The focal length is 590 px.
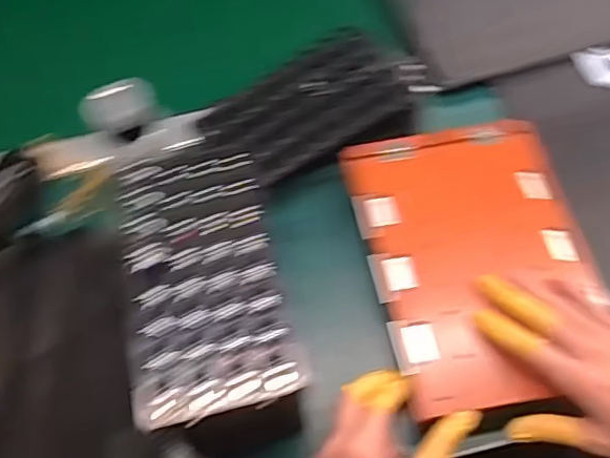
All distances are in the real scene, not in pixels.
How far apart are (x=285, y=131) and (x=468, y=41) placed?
300mm

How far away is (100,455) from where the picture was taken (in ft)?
1.471

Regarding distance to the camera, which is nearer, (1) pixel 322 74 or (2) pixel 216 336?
(2) pixel 216 336

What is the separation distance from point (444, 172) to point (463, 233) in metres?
0.061

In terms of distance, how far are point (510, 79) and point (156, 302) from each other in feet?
1.429

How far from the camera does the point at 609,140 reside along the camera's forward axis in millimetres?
586

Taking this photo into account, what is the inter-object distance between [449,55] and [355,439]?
1.609 feet

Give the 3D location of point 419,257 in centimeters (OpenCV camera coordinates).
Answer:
(9.8, 2.5, 50.6)

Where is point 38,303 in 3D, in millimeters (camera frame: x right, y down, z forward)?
(-221, 61, 481)

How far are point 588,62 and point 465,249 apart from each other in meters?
0.269

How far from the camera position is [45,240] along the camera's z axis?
0.506 meters

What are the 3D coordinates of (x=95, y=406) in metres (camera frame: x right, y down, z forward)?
(-0.166, 0.140, 0.460)

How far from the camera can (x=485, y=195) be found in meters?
0.525

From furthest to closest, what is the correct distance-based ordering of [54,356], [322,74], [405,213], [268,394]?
[322,74], [405,213], [54,356], [268,394]

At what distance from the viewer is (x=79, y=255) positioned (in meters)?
0.497

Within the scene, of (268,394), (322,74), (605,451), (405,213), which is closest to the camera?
(268,394)

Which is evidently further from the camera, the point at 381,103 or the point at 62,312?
the point at 381,103

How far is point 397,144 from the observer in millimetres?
553

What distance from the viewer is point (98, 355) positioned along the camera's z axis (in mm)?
471

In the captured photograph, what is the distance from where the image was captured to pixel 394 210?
1.715ft

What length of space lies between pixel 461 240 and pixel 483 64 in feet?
0.948

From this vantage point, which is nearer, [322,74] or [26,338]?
[26,338]

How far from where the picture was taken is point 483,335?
1.501 feet
